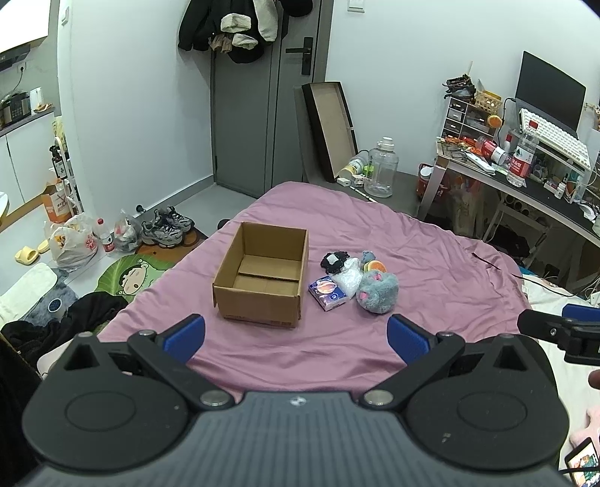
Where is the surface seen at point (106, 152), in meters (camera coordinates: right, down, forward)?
(-0.941, -0.478, 1.084)

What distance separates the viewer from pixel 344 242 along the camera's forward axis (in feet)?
2.321

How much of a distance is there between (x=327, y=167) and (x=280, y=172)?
60.2cm

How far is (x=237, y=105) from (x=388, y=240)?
126.4cm

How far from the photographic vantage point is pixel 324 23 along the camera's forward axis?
3.227 ft

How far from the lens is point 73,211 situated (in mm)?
1297

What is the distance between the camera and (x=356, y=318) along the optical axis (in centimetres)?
51.4

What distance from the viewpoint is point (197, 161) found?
1.672 metres

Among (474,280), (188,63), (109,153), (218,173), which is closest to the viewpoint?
(474,280)

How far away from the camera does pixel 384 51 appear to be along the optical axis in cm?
94.8

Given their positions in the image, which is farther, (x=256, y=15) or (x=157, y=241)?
(x=157, y=241)

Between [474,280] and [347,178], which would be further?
[347,178]

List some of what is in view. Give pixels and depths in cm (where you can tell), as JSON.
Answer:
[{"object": "orange-and-grey small toy", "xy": [372, 263], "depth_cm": 57.9}, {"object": "purple bed sheet", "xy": [337, 348], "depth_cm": 45.0}, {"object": "cartoon mat", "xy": [131, 277], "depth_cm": 112.2}, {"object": "leaning tray", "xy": [330, 127]}, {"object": "grey plush toy", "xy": [377, 291], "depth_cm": 49.5}, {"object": "clear plastic bag", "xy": [346, 278]}]

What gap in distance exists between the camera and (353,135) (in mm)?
1239

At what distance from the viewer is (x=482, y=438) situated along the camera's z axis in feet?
0.125

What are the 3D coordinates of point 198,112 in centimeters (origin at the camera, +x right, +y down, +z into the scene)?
(-60.3, -84.3, 149.4)

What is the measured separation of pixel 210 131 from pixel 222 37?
68.6 cm

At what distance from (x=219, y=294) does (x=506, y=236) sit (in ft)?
3.991
